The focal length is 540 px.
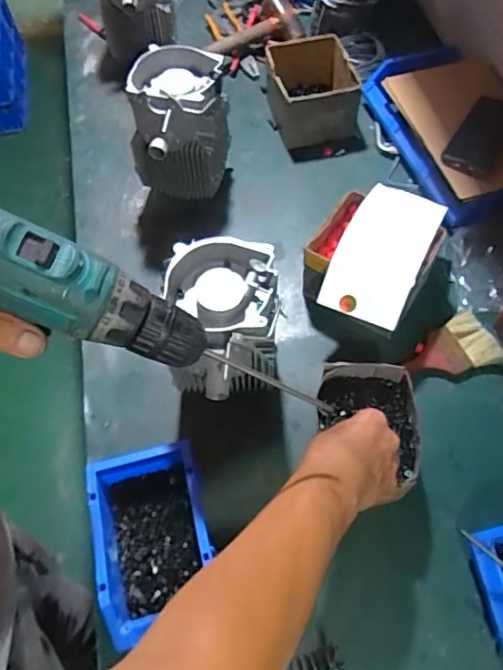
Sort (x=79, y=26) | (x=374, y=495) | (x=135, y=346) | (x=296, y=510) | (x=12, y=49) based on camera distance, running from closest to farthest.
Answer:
(x=135, y=346) → (x=296, y=510) → (x=374, y=495) → (x=79, y=26) → (x=12, y=49)

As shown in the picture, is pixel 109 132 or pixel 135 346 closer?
pixel 135 346

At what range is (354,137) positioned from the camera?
0.938 meters

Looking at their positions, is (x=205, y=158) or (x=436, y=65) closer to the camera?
(x=205, y=158)

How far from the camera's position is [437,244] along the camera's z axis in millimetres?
689

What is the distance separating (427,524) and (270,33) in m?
0.910

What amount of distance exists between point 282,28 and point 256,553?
979 mm

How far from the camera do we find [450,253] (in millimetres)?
801

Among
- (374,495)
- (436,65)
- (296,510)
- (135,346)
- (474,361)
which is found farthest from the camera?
(436,65)

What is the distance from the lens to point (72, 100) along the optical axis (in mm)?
1020

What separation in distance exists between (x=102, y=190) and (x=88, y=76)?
0.943 ft

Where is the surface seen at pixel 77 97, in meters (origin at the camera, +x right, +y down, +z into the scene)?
(-0.327, -0.448, 1.021)

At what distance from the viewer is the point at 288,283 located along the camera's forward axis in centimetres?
79.2

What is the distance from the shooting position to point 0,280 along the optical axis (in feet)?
1.004

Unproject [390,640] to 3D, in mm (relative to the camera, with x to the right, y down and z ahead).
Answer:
(150, 327, 583)

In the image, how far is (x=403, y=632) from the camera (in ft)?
1.917

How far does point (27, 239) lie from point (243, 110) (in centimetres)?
75.8

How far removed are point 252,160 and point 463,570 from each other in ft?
2.254

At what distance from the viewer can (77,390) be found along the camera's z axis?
1435 mm

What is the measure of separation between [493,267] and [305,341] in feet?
1.022

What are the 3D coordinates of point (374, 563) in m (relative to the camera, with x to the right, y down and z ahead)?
(0.141, 0.261, 0.617)

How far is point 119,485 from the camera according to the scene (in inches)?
24.95

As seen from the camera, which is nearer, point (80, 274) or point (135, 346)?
point (80, 274)
